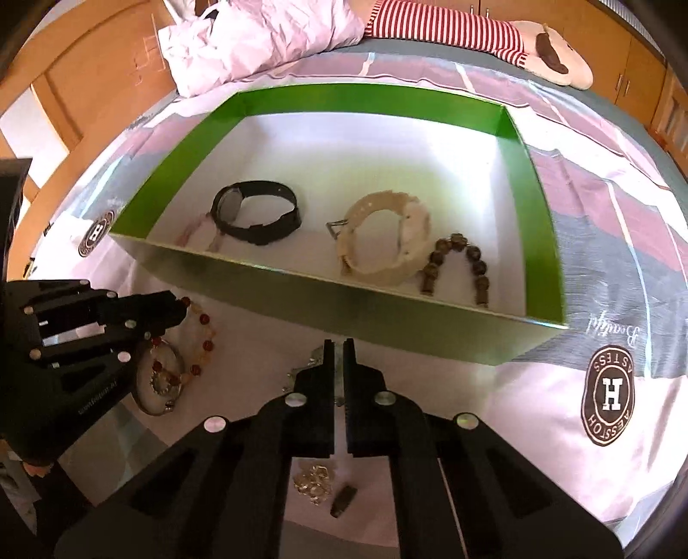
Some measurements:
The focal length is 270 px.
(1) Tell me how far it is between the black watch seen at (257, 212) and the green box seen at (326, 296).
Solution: The direct distance between the black watch seen at (257, 212) and the green box seen at (326, 296) works out to 0.141 m.
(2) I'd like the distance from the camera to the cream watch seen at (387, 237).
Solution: The cream watch seen at (387, 237) has a depth from the camera of 0.189 m.
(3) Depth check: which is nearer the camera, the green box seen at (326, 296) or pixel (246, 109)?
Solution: Measured from the camera, the closer of the green box seen at (326, 296) and pixel (246, 109) is the green box seen at (326, 296).
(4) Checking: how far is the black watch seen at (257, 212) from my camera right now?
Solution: The black watch seen at (257, 212) sits 0.215 m from the camera.
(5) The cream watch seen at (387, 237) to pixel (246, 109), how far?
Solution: The distance from the cream watch seen at (387, 237) to pixel (246, 109) is 0.215 m.
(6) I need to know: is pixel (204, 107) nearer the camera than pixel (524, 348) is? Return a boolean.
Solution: False
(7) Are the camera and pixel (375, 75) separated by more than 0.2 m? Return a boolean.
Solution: True
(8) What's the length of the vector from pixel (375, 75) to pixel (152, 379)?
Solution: The actual distance between pixel (375, 75) and pixel (152, 379) is close to 0.533 m.
